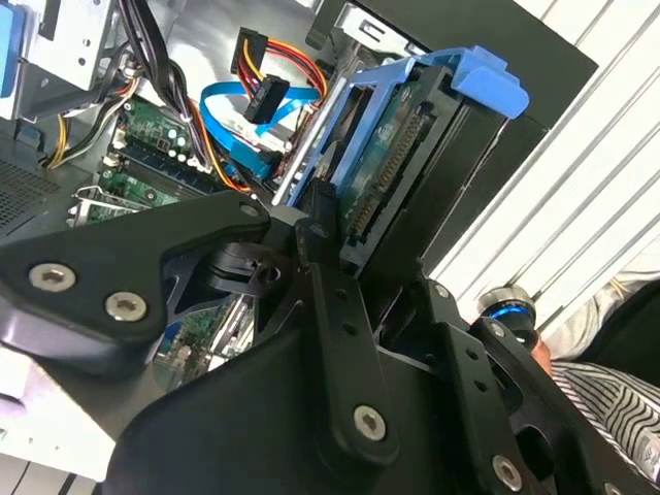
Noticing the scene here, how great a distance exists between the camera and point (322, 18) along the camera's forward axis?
19.0cm

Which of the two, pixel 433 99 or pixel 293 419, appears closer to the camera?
pixel 293 419

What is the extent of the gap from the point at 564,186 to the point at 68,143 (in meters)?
0.483

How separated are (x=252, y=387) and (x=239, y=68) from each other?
186 millimetres

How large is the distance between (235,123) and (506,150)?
247 mm

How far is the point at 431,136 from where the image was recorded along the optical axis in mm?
107

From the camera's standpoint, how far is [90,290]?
66 mm

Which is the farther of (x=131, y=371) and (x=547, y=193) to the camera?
(x=547, y=193)

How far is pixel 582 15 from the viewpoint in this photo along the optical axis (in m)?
0.339

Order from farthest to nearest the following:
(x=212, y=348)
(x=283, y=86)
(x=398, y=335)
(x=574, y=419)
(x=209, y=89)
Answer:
(x=212, y=348)
(x=209, y=89)
(x=283, y=86)
(x=398, y=335)
(x=574, y=419)

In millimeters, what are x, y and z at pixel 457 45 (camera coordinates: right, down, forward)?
(61, -94, 190)

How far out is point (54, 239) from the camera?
7.1cm

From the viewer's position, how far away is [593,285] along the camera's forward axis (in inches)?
18.48

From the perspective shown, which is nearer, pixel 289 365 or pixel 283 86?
pixel 289 365

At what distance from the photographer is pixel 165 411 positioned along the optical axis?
0.058 meters

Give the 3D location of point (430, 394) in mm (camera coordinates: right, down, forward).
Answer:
(21, 31, 85)

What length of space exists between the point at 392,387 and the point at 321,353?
1.9 cm

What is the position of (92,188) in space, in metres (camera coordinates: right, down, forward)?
(-0.217, -0.053, 0.373)

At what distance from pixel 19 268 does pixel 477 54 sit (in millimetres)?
109

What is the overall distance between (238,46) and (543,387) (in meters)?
0.205

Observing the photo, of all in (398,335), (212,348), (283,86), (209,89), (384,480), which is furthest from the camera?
(212,348)

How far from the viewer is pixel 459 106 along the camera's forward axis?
0.105 meters

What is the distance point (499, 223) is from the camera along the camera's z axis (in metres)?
0.433
